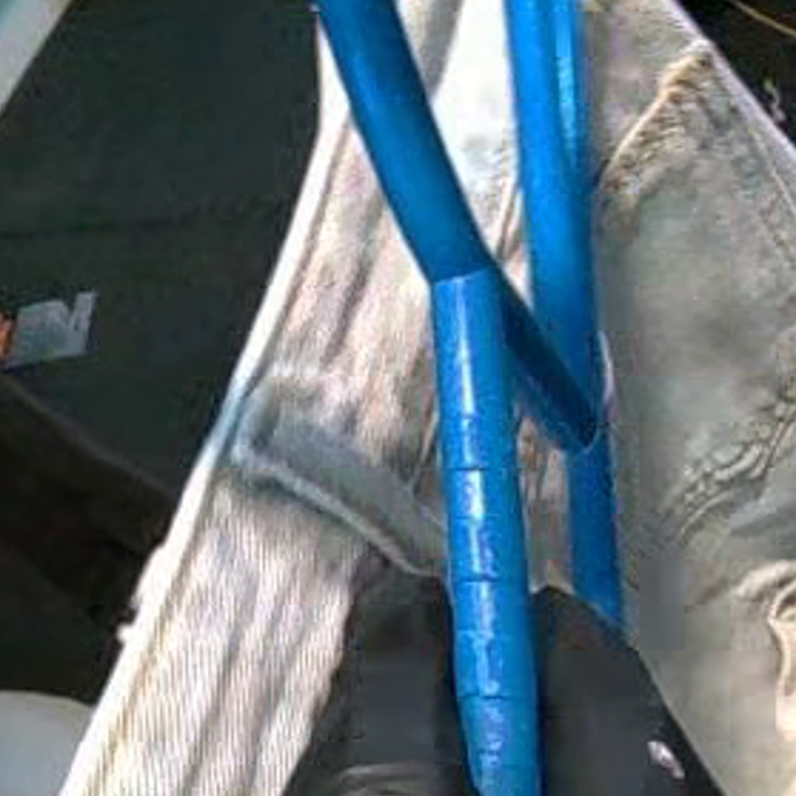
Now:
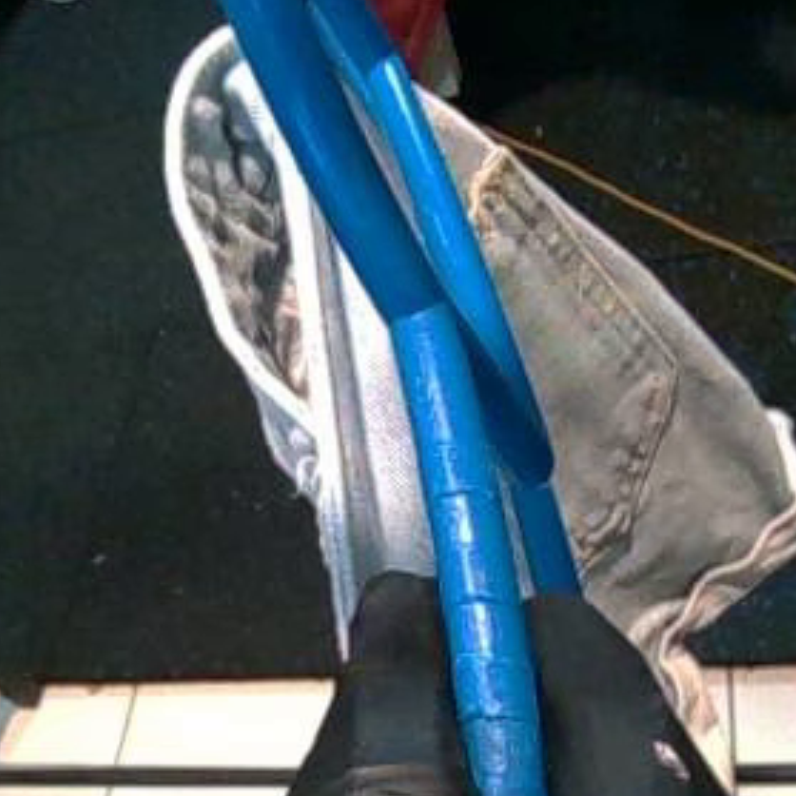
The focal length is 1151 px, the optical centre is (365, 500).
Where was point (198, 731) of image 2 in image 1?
hidden
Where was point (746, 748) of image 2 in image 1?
out of view
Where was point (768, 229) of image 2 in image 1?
out of view
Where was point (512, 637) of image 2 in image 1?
on the gripper
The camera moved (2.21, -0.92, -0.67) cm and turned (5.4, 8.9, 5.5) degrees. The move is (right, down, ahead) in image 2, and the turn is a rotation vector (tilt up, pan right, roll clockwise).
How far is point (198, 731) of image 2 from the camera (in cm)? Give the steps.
Same point in image 1: hidden, so can't triangulate
Depth ≈ 103.6 cm
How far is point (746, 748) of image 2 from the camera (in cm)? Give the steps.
Same point in image 1: out of view, so can't triangulate
Depth ≈ 87.8 cm
